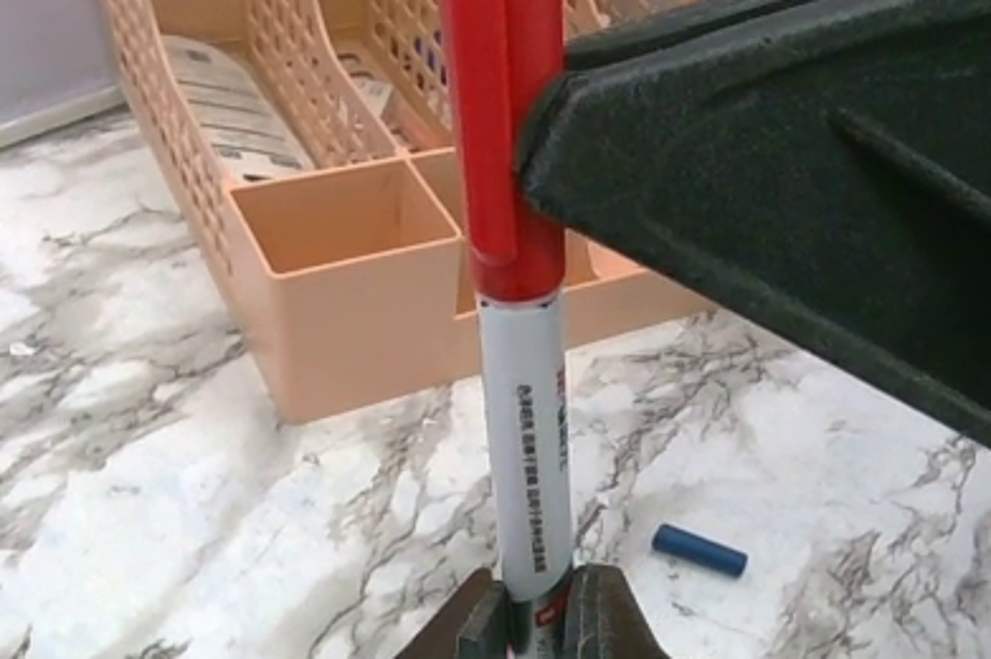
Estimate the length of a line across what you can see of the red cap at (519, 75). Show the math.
True span ≈ 1.0 cm
Edges: (451, 76), (557, 75)
Apparent span = √((557 - 451)² + (76 - 75)²) = 106 px
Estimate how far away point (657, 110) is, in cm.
9.9
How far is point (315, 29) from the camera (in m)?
0.511
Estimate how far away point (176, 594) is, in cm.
39.2
